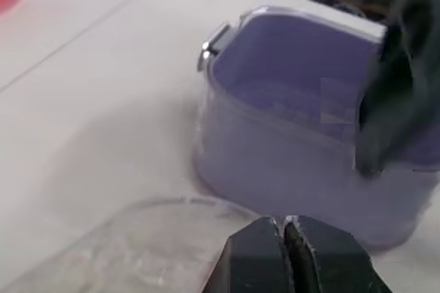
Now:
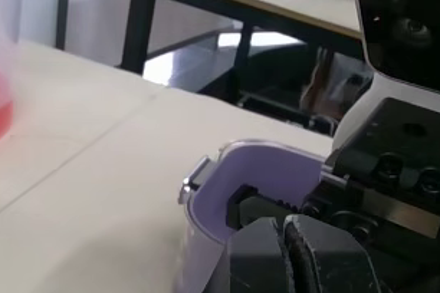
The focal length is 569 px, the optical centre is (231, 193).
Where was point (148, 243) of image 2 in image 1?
[166, 113]
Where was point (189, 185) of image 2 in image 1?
[208, 51]
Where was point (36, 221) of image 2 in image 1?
[53, 90]
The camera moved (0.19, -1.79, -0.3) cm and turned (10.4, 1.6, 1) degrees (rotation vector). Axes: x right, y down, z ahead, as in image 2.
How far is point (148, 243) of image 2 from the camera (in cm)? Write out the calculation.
In image 1: (166, 113)
Lens distortion: small
Corrected for the turn = (166, 113) rotated by (-10.4, -1.6, -1) degrees = (150, 218)
Shift in y = 218 - 243 = -25 px
Pixels from centre = 218 - 193 = 25 px
Depth = (focal length * move down - pixels from centre * move ahead) / shift = (569 * (-1.79) - 25 * (-0.3)) / (-25) = (-1018.51 - (-7.5)) / (-25) = -1011.01 / (-25) = 40.4 cm
